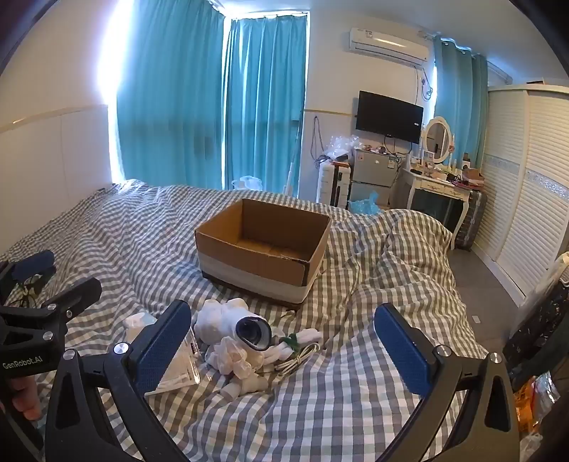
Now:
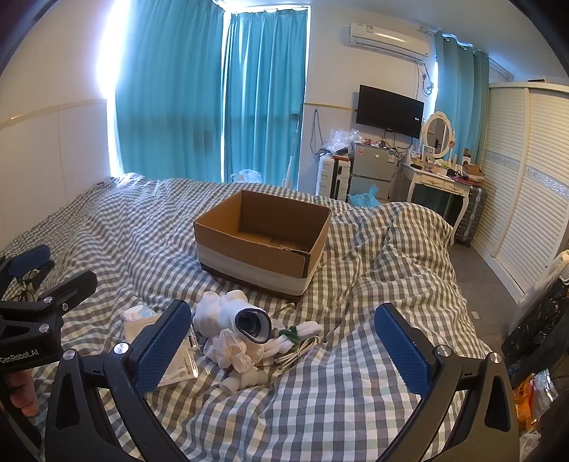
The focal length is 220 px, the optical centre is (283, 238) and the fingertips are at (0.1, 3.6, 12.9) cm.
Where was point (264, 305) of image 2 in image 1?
[264, 313]
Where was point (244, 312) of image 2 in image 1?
[245, 320]
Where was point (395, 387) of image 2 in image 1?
[393, 393]
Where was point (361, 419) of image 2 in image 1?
[359, 424]
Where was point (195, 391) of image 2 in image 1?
[197, 397]
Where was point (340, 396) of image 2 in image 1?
[339, 402]
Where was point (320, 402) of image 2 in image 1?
[319, 408]
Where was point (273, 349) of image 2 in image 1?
[273, 356]
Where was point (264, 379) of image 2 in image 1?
[265, 385]
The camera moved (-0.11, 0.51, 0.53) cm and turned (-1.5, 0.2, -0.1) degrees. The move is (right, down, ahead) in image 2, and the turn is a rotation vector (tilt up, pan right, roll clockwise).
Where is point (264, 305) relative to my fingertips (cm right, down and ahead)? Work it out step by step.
Match in image 1: (264, 313)
Lens distortion: small
Without the rotation = (264, 313) rotated by (1.5, -0.2, 0.1) degrees = (263, 307)
Disparity in y = 307 - 305 = 2 px, too small to triangulate
Depth: about 35.4 cm
Right of the camera: about -3.3 cm
Down from the camera: about 11.1 cm
Offset = (right, down, depth) - fingertips = (-3.3, 11.1, 35.4) - (0.1, 3.6, 12.9) = (-3.4, 7.5, 22.5) cm
Between the fingers? no
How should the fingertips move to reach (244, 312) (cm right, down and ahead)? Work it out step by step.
Match in image 1: (245, 320)
Lens distortion: small
Without the rotation = (245, 320) rotated by (1.5, -0.2, 0.1) degrees = (244, 313)
Disparity in y = 313 - 312 = 1 px, too small to triangulate
Depth: about 23.8 cm
Right of the camera: about -4.4 cm
Down from the camera: about 8.4 cm
Offset = (right, down, depth) - fingertips = (-4.4, 8.4, 23.8) - (0.1, 3.6, 12.9) = (-4.5, 4.8, 10.9) cm
Between the fingers? no
